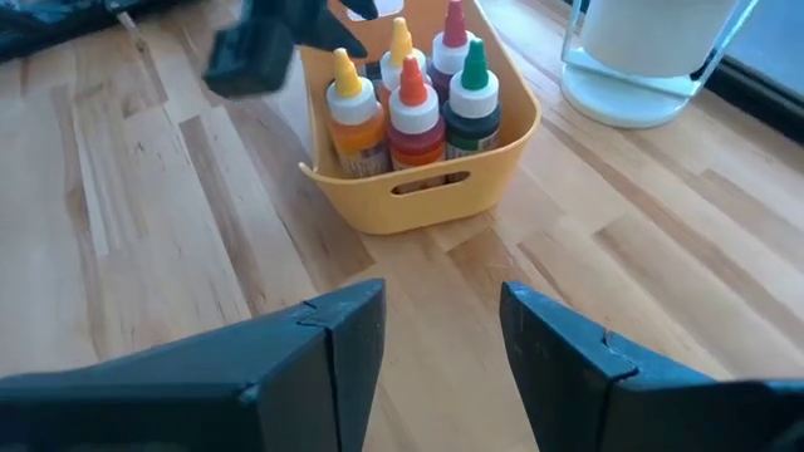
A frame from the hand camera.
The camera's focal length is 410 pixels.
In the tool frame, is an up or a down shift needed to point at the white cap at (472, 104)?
up

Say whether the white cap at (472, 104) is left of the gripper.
no

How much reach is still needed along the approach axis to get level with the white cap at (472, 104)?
approx. 140 mm

